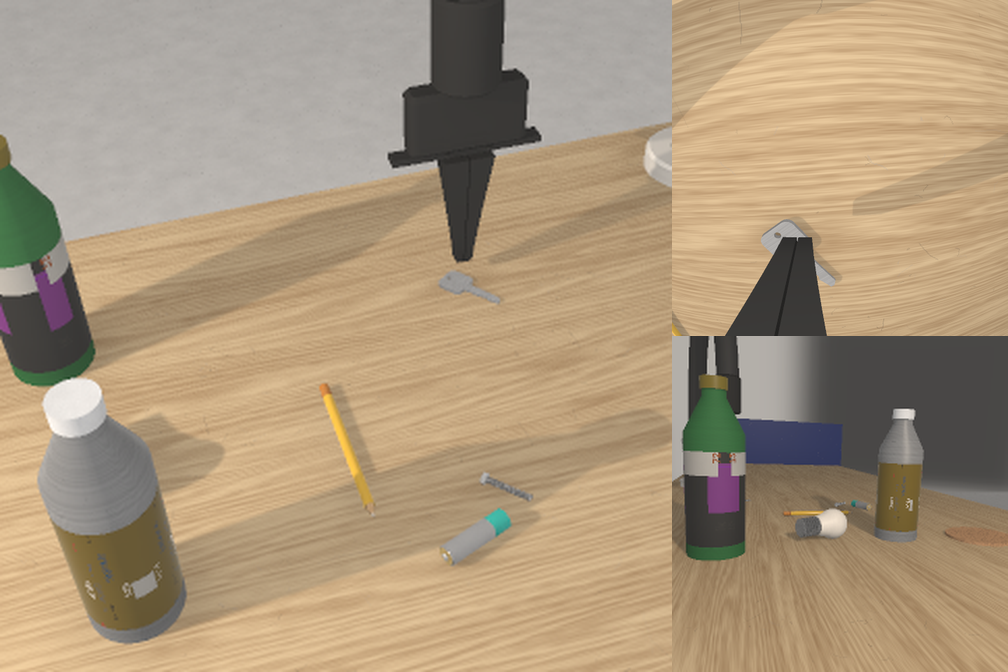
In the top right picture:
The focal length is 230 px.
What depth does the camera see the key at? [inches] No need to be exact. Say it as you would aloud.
Five inches.
